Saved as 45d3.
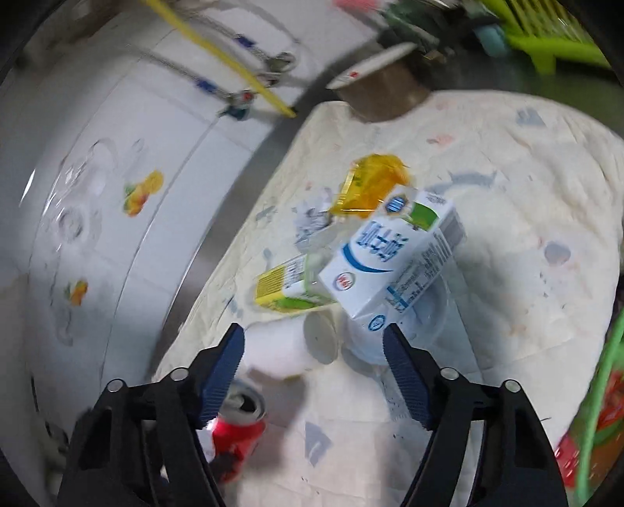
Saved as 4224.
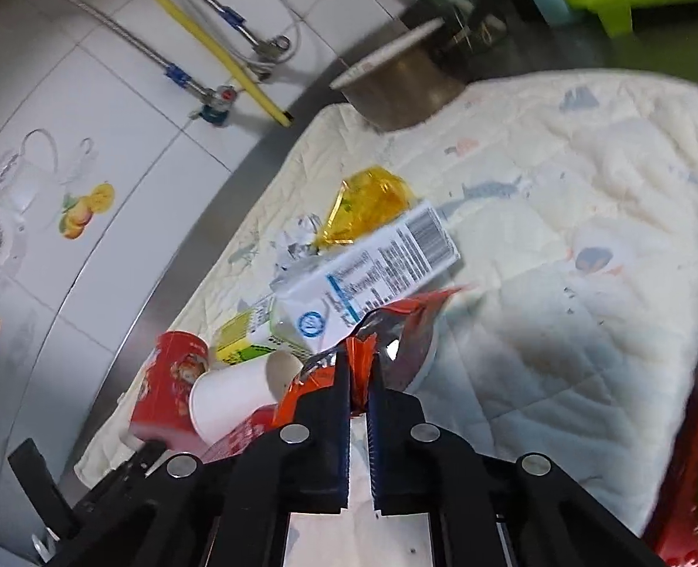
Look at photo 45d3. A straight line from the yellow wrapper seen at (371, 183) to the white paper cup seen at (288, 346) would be 0.18 metres long.
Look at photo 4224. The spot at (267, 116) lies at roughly 0.54 metres from the camera.
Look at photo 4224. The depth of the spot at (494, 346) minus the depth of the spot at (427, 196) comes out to -0.13 metres.
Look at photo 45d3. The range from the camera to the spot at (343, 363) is 0.22 metres.
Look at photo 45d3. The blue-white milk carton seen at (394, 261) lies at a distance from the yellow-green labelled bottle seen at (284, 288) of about 0.13 metres.
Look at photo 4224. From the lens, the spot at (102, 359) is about 0.43 metres away.
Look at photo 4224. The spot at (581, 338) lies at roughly 0.15 metres from the camera.
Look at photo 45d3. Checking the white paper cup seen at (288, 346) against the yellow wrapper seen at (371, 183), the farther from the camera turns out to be the yellow wrapper.
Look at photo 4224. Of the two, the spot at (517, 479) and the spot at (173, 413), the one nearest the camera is the spot at (517, 479).
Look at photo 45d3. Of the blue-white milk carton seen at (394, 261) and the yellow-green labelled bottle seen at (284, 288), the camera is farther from the yellow-green labelled bottle.
